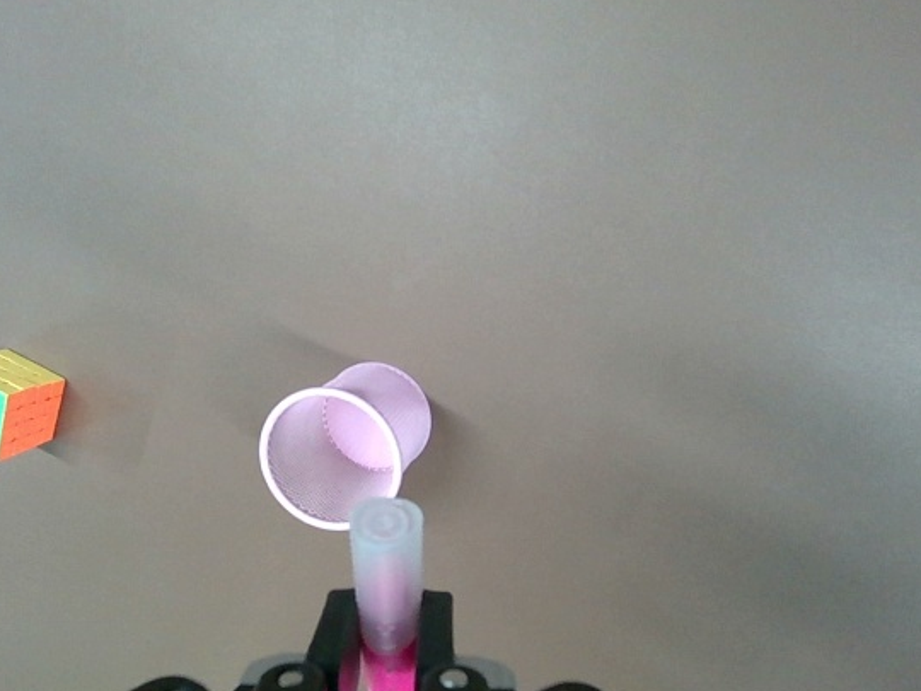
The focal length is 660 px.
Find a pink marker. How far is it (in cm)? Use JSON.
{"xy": [384, 524], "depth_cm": 14.2}
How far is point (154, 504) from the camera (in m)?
0.55
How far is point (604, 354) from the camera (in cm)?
43.4
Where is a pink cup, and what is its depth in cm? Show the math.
Pixel: (340, 442)
Edges: (273, 494), (420, 389)
Apparent span = √((420 - 273)² + (494 - 389)²) = 181 px
Actual span ≈ 12.3 cm
Depth = focal length · actual span / apparent span = 660 · 12.3 / 181 = 44.9 cm
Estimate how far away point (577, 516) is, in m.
0.47
